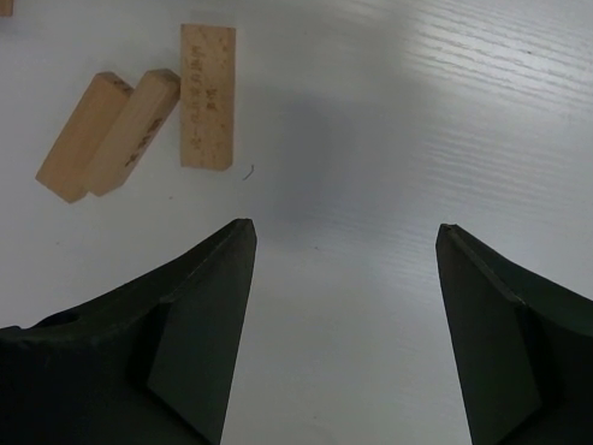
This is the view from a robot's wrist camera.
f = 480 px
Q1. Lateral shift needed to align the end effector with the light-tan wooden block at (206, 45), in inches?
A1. Left 2.7 in.

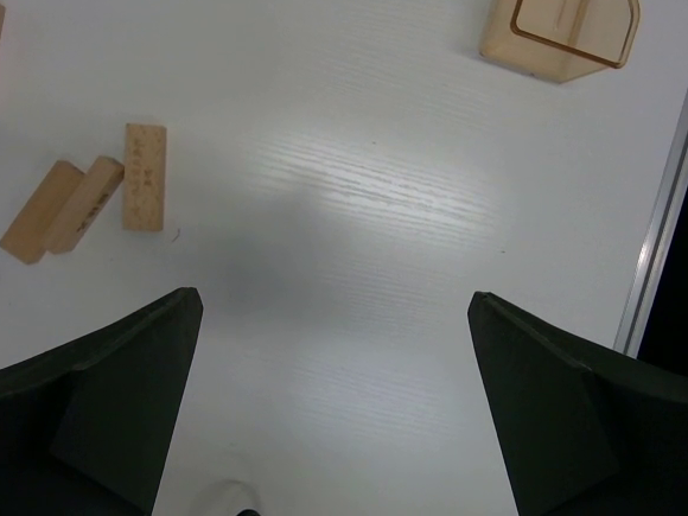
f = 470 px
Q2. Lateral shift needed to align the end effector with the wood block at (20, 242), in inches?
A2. Left 8.7 in.

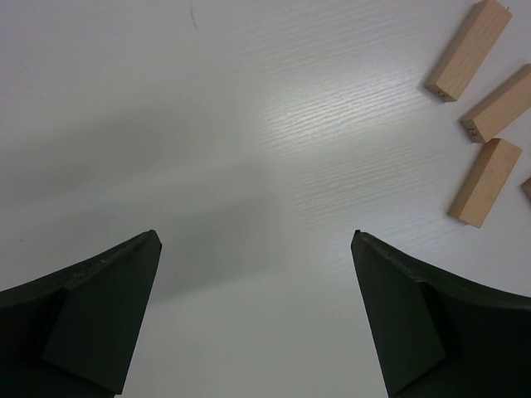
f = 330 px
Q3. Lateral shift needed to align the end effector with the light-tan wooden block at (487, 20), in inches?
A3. Right 6.9 in.

